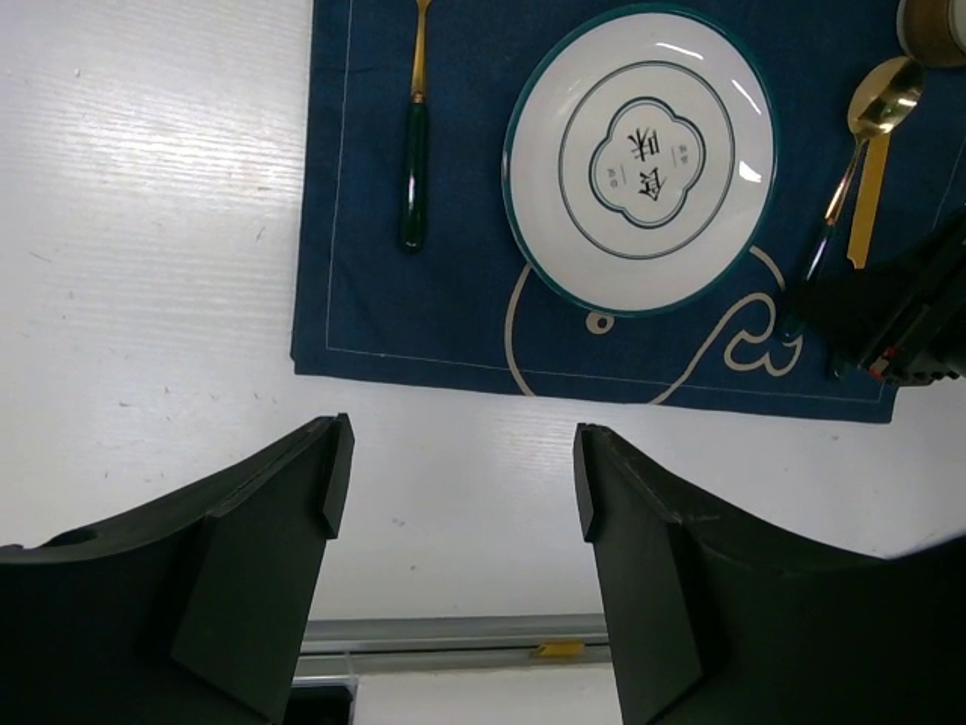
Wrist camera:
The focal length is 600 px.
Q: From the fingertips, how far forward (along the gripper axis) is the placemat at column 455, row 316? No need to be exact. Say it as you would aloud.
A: Eighteen centimetres
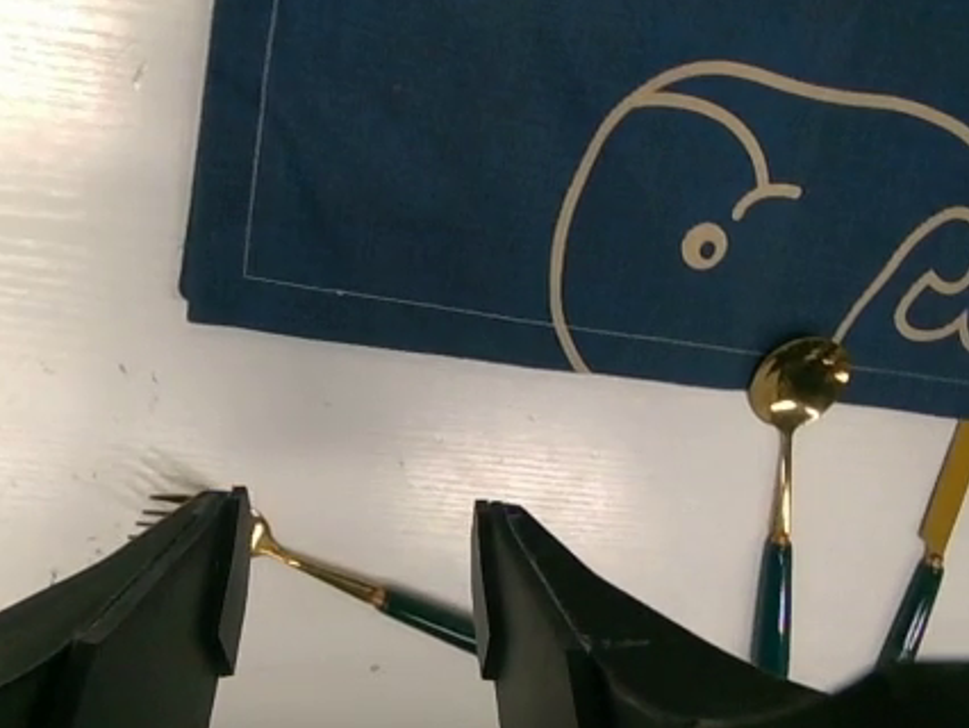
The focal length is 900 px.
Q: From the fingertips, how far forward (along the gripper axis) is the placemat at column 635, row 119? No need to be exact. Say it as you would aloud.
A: Twenty-one centimetres
